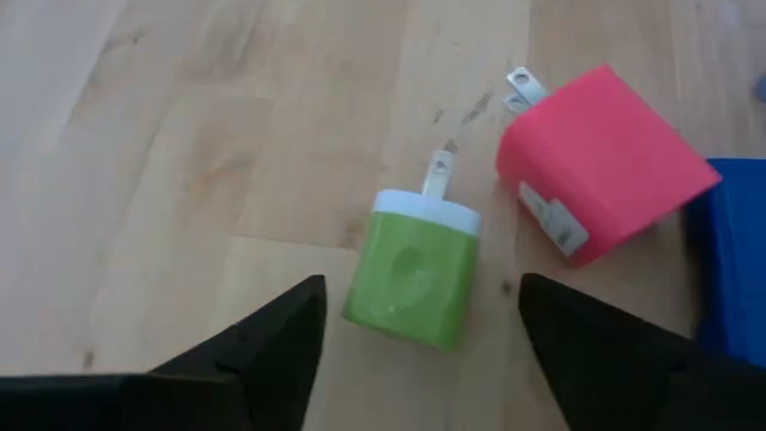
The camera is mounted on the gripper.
Lining up with the green charger near (411, 285) — what's the left/right and up/down move for the gripper?
Answer:
left 4 millimeters, up 11 millimeters
How should the TCP move, along its own three axes, to reach the red charger near (600, 168)?
Answer:
right 38 millimeters, up 37 millimeters, back 11 millimeters
